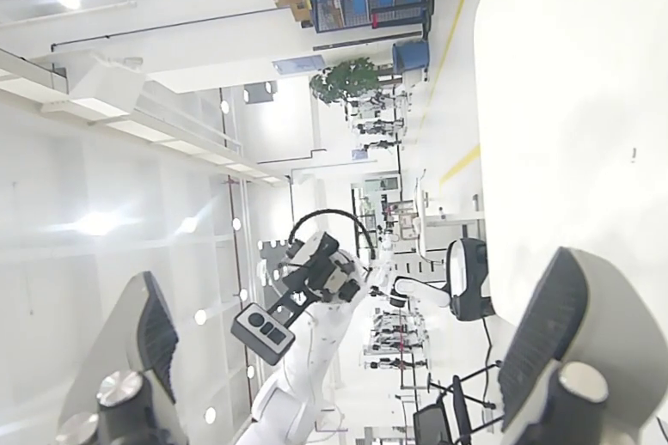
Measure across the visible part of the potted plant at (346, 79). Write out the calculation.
True size ≈ 108.7 cm
Edges: (311, 89), (376, 72)
Apparent size = √((376 − 311)² + (89 − 72)²) = 67 px
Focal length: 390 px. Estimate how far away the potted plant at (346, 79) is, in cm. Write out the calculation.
Depth = focal length × true size / apparent size = 390 × 108.7 / 67 = 632.7 cm
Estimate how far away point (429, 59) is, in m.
5.27
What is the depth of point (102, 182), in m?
6.91
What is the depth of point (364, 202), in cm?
815.3
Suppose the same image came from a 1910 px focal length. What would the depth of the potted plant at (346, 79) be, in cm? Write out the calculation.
Depth = focal length × true size / apparent size = 1910 × 108.7 / 67 = 3098.8 cm
